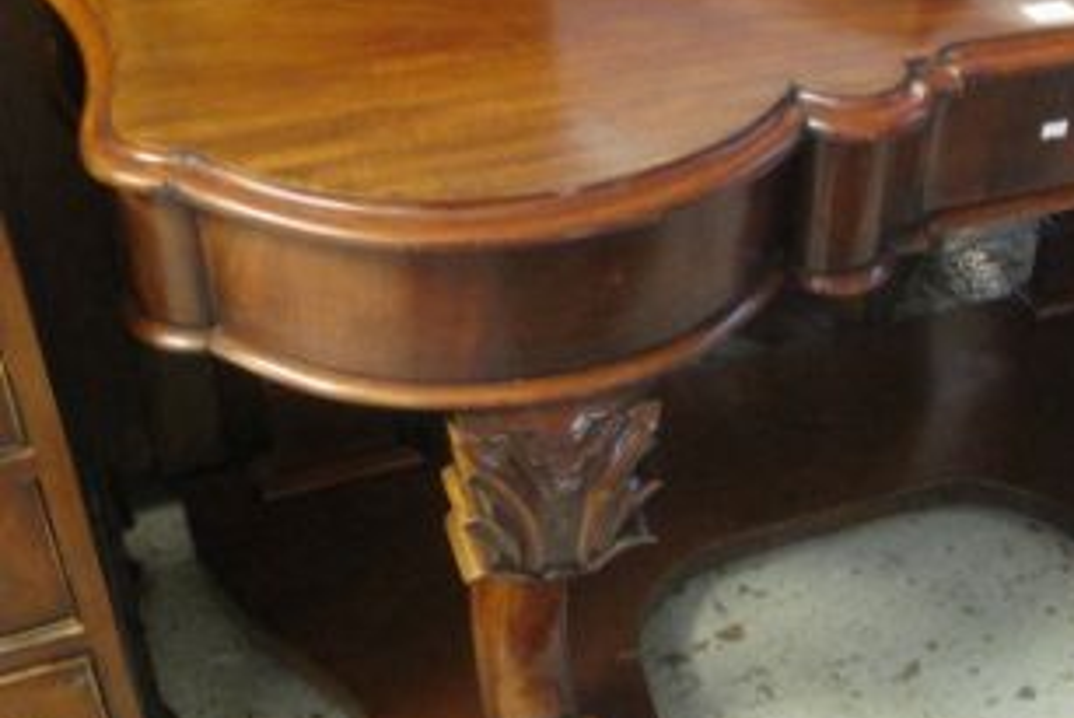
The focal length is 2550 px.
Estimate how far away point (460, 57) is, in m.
1.978
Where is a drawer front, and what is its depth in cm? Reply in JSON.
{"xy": [1030, 134], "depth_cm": 214.8}
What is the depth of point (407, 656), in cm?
255.2
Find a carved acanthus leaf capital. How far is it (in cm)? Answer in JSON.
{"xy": [547, 488], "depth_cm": 206.4}
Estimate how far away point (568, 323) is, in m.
1.946
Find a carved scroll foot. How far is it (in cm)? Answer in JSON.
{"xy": [523, 614], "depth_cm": 224.9}
